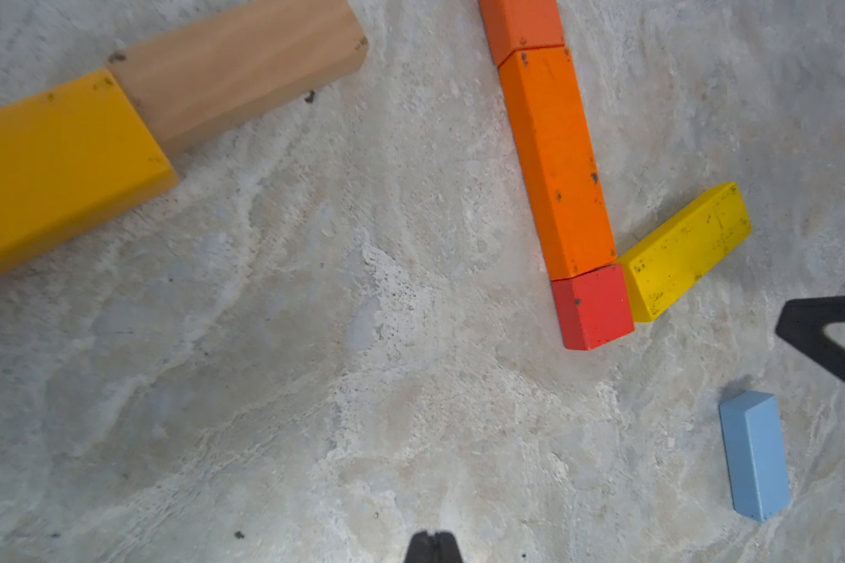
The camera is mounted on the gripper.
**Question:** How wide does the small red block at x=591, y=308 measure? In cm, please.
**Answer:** 3.3 centimeters, roughly.

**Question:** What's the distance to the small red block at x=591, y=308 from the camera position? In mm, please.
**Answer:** 179 millimeters, roughly.

